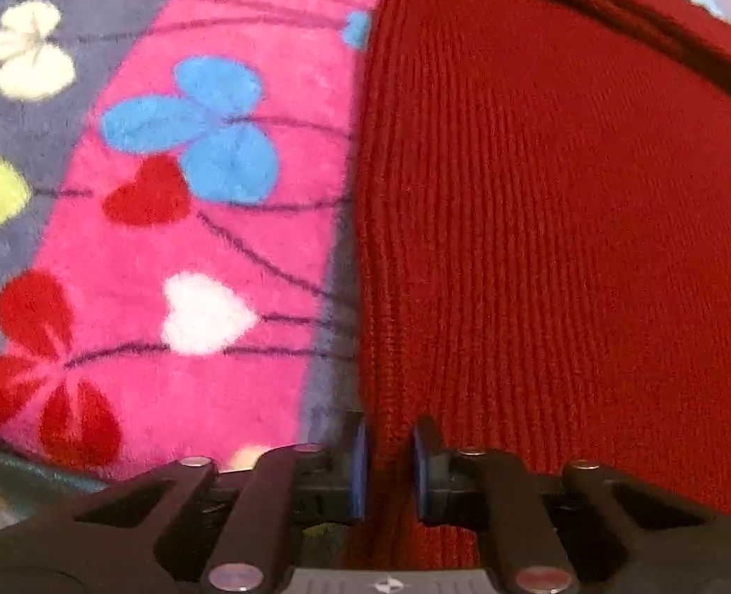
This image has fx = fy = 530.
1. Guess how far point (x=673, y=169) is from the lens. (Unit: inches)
Roughly 10.9in.
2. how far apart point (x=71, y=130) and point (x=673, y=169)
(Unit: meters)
Roughly 0.324m.
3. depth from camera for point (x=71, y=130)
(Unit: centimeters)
Roughly 18.0cm.
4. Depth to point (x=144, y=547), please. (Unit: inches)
Roughly 2.5in.
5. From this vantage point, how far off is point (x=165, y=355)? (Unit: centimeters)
Roughly 16.5cm.
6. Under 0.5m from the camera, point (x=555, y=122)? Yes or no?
Yes.
